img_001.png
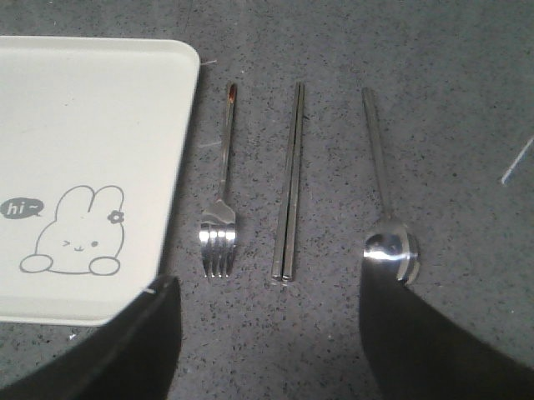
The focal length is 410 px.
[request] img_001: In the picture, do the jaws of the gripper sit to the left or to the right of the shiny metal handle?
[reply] Left
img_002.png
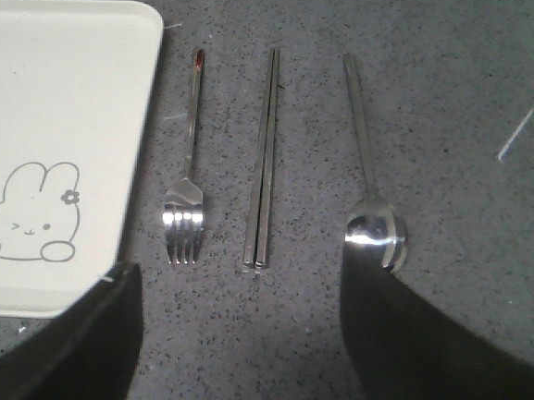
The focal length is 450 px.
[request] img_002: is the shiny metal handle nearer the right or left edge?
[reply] Right
